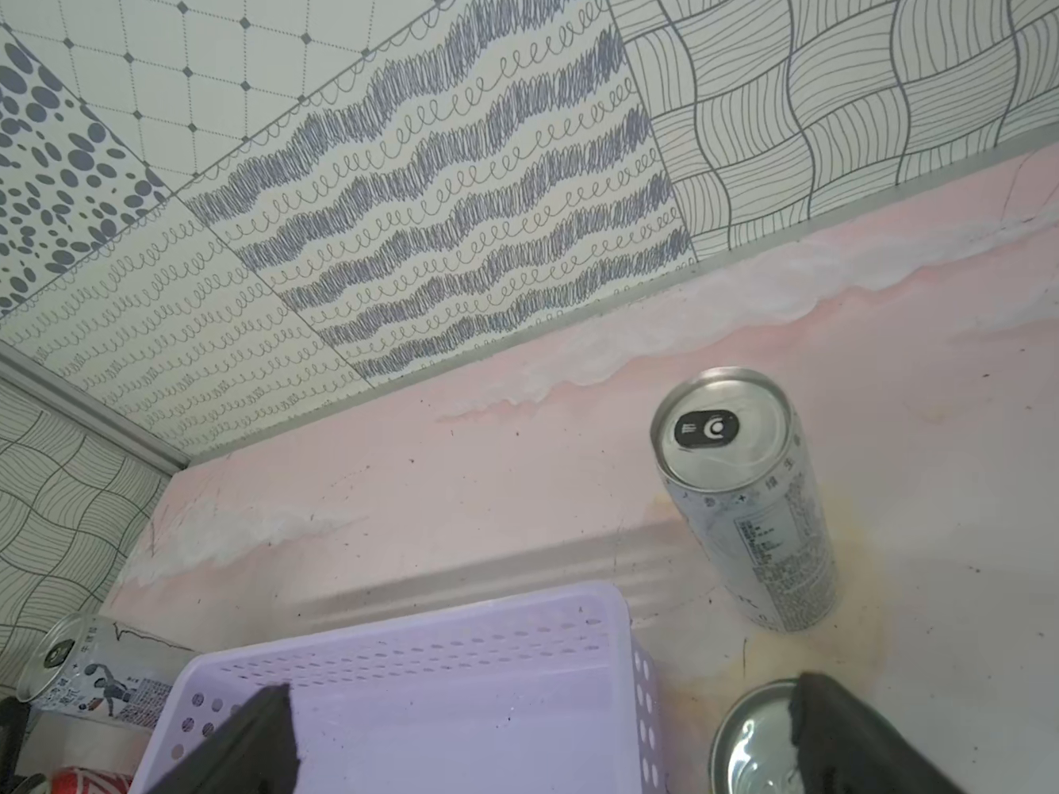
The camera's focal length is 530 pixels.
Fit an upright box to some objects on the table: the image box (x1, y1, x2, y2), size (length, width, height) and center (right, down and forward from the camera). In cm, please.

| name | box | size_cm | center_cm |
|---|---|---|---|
| silver soda can | [650, 367, 836, 631] | [5.5, 5.1, 14.6] | [10.9, 5.8, 24.8] |

